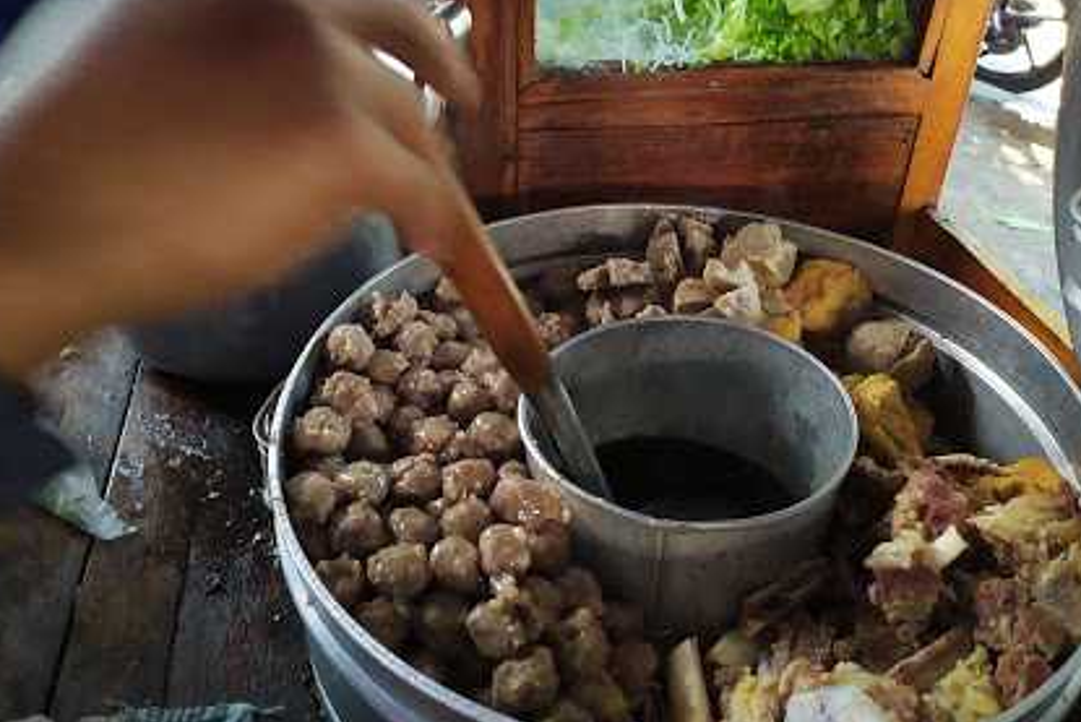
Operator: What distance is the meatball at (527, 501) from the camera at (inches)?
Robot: 30.1
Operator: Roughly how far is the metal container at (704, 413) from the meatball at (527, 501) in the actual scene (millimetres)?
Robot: 155
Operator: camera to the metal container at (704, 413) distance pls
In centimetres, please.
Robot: 88.0
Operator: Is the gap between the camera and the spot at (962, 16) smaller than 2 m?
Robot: Yes.
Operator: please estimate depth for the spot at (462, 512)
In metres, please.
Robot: 0.770
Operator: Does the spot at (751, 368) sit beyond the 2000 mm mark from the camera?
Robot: No.
